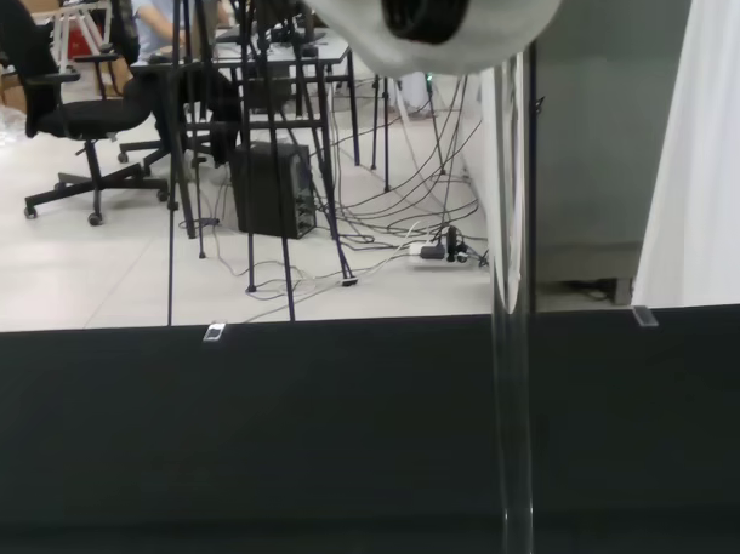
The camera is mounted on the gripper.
farther item, the spot at 16,398 vs the spot at 633,15 - The spot at 633,15.
farther item, the spot at 117,404 vs the spot at 414,548 - The spot at 117,404.
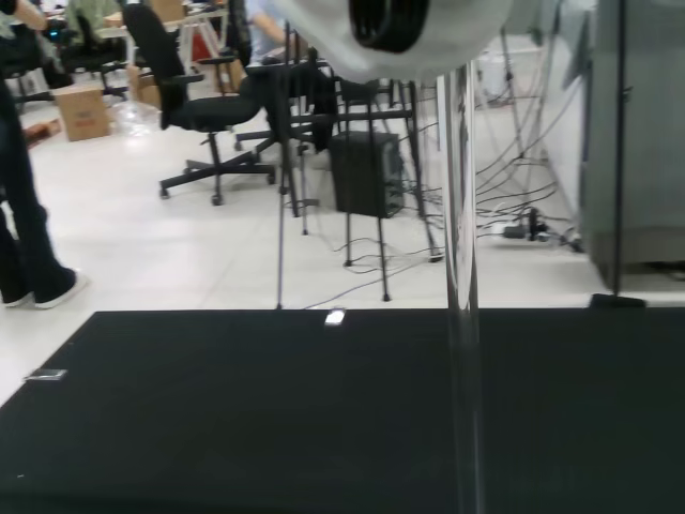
farther item, the spot at 519,326 vs the spot at 613,94 - The spot at 613,94.
farther item, the spot at 11,426 vs the spot at 244,102 - The spot at 244,102.
